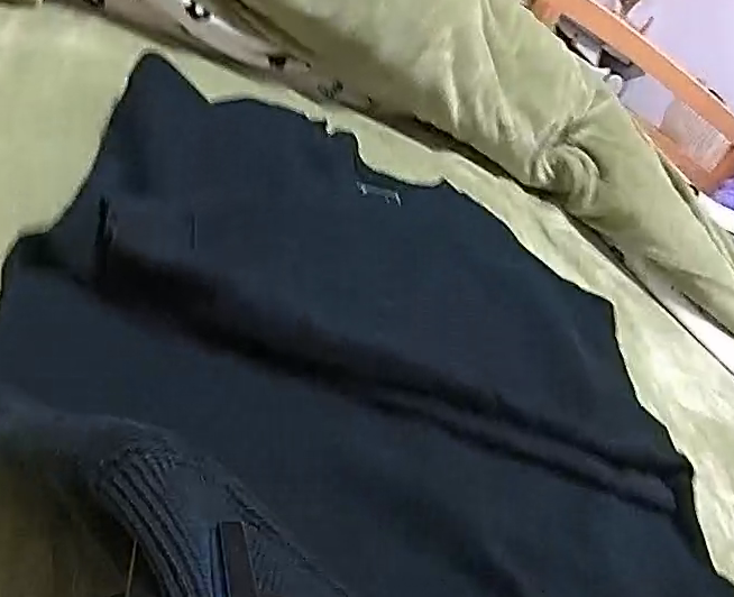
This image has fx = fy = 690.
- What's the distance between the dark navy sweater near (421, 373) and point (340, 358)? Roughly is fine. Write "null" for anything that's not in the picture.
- 2 inches
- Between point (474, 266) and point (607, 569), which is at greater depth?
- Point (474, 266)
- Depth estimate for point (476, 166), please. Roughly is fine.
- 32 inches
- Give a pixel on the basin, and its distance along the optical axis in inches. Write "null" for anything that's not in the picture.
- null
